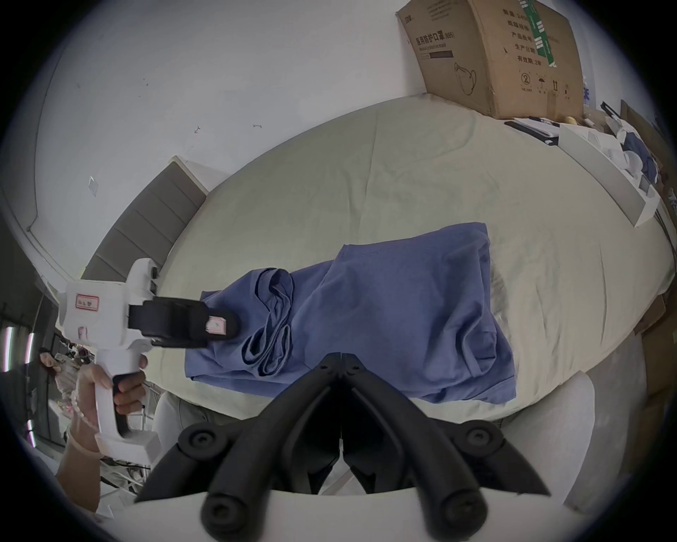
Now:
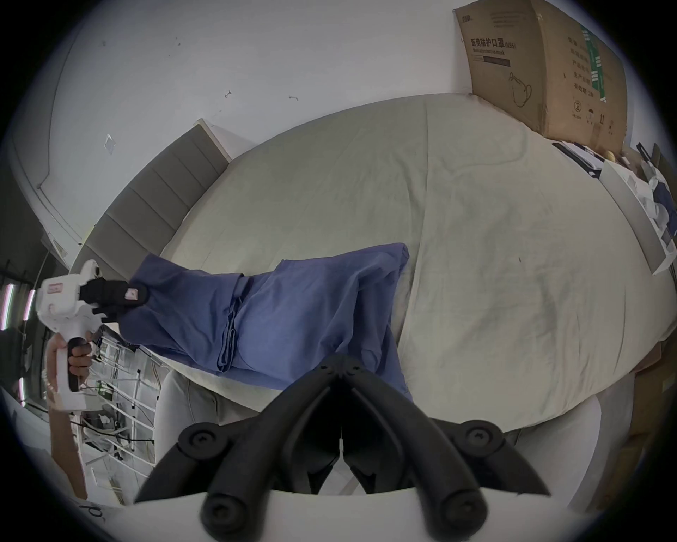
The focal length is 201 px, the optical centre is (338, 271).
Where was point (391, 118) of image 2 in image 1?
[345, 132]
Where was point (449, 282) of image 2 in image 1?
hidden
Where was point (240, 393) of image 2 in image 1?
[215, 402]
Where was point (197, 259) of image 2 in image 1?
[180, 290]
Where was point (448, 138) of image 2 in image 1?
[394, 140]
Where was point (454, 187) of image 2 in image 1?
[392, 187]
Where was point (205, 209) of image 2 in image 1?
[186, 243]
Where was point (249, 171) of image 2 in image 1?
[222, 202]
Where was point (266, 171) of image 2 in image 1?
[235, 201]
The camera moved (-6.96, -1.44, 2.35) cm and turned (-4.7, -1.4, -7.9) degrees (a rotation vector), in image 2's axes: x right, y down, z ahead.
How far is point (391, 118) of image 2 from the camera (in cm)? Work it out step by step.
In image 1: (345, 132)
Lens distortion: too large to triangulate
Estimated depth ≈ 53.1 cm
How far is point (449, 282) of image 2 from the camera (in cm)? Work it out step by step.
In image 1: hidden, so can't triangulate
Estimated depth ≈ 20.4 cm
